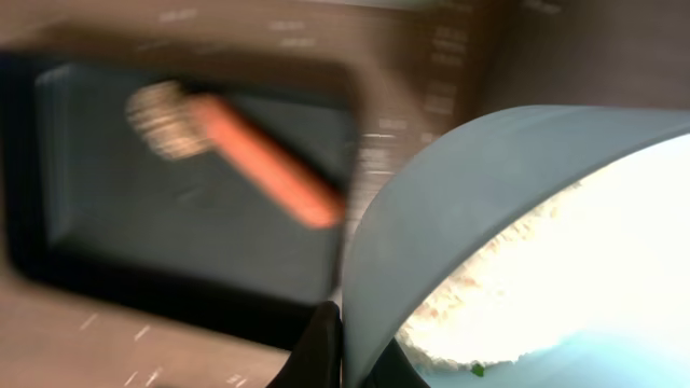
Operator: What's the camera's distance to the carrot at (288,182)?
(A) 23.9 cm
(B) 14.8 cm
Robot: A
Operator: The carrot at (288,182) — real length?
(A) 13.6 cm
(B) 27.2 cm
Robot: A
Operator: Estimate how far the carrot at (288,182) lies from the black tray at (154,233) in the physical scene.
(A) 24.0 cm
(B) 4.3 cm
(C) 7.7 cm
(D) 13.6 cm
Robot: D
